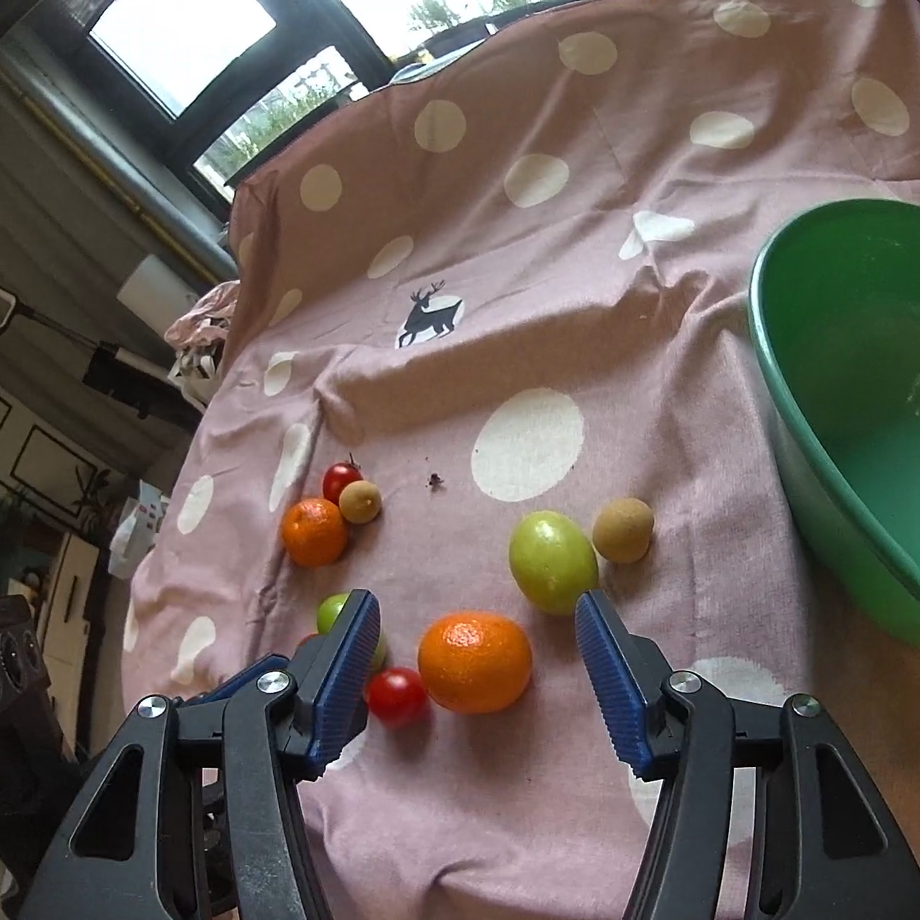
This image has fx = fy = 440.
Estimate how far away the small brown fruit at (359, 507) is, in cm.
26.0
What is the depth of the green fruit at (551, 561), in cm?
17.6
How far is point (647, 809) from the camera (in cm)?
11.4
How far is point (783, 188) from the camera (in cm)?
22.6
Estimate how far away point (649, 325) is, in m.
0.212
